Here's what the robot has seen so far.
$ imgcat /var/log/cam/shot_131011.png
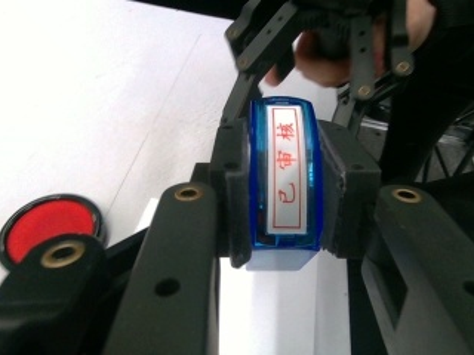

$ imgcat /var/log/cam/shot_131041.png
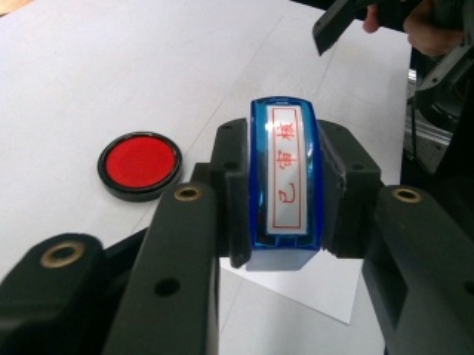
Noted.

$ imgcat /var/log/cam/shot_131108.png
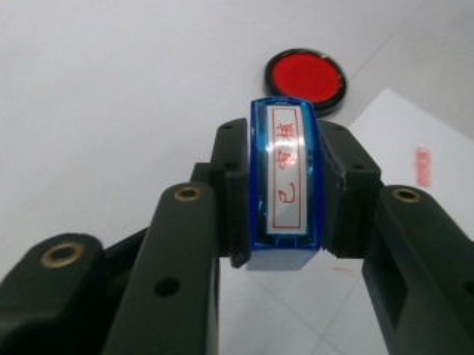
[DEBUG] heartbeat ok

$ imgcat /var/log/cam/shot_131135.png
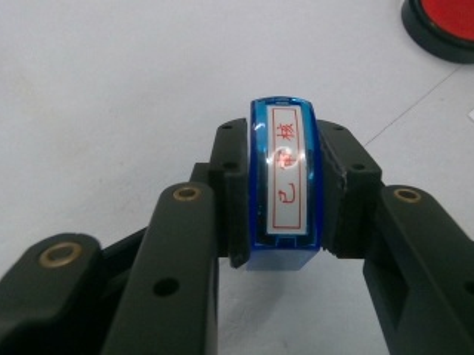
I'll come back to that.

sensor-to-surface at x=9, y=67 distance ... 18 cm
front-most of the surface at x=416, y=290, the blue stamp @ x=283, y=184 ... the surface at x=416, y=290
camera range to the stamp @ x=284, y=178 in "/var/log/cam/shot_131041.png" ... 10 cm
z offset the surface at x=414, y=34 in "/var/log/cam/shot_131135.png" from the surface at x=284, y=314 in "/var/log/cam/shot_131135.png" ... 6 cm
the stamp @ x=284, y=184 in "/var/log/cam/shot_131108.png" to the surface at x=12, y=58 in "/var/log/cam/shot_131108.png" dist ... 28 cm
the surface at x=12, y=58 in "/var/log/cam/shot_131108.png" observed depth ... 27 cm
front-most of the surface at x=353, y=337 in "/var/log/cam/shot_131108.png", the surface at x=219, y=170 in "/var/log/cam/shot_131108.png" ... the surface at x=219, y=170 in "/var/log/cam/shot_131108.png"
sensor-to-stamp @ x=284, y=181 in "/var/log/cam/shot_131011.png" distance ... 10 cm
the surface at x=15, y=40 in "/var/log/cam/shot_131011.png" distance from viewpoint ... 41 cm
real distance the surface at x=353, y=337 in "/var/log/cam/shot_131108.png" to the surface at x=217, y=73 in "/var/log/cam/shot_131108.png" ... 22 cm
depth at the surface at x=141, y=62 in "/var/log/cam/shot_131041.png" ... 38 cm
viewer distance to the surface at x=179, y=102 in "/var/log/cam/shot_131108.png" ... 26 cm
